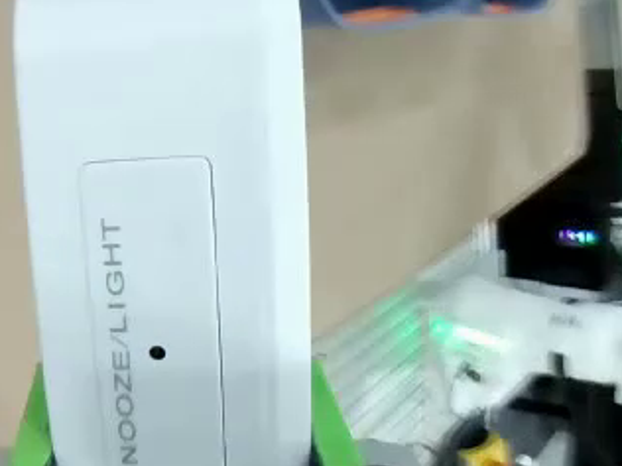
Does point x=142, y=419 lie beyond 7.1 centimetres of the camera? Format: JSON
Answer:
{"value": true}
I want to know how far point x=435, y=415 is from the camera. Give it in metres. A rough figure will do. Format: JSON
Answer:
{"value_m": 1.09}
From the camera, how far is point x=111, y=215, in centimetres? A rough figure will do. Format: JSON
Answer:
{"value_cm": 11}
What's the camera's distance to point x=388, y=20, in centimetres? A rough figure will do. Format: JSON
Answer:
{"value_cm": 45}
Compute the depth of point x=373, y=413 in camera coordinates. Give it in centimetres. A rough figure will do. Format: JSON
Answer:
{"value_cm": 94}
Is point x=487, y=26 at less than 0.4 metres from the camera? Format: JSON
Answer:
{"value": false}
